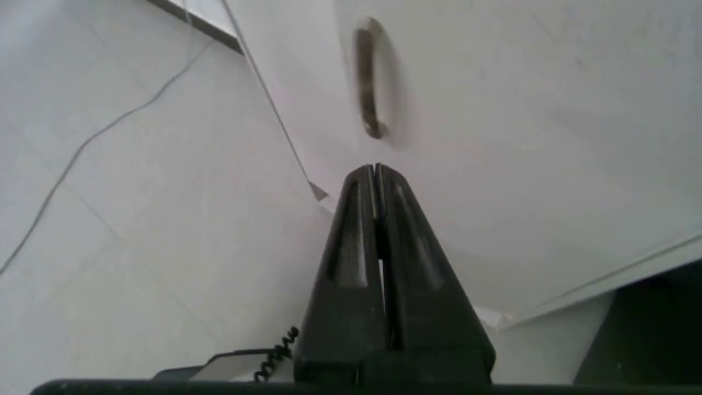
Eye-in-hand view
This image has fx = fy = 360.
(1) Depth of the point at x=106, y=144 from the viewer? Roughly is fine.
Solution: 50 inches.
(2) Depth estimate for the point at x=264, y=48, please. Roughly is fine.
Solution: 20 inches.
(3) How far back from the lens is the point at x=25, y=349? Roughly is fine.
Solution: 40 inches.
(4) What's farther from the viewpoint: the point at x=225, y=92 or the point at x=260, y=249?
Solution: The point at x=225, y=92.
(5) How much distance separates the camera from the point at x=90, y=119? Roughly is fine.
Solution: 53 inches.
